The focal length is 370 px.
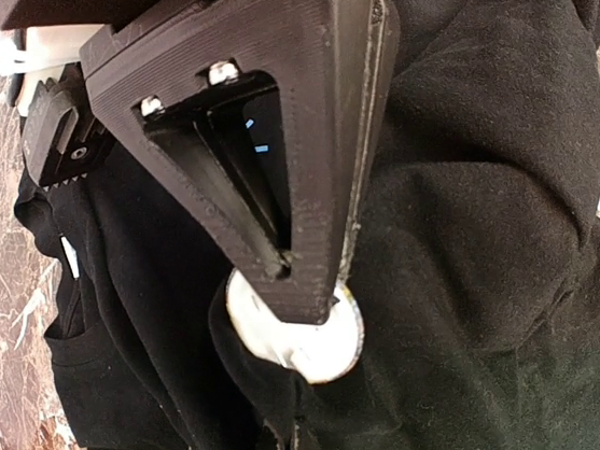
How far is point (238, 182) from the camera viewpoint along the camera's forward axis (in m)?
0.093

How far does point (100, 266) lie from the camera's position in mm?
193

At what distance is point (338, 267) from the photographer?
3.25 inches

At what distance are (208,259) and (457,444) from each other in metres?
0.157

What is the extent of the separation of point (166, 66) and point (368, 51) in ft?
0.124

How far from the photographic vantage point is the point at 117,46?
2.51 inches

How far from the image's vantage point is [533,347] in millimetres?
149

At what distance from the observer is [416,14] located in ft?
0.594

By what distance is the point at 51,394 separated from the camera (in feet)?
0.799

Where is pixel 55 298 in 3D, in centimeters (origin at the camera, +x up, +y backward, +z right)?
(-5.8, -24.7, -19.6)

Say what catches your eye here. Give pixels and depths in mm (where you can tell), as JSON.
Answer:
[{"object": "shirt", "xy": [483, 249]}, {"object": "brooch", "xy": [321, 353], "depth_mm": 95}]

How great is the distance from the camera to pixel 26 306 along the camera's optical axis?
25.9 centimetres

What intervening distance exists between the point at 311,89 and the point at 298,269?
0.041m

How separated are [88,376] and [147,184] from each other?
0.441 feet

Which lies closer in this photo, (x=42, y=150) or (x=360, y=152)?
(x=360, y=152)

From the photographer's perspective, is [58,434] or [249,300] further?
[58,434]

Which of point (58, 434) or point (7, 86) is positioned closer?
point (58, 434)

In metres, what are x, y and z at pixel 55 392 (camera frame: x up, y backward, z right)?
(-0.141, -0.242, -0.206)
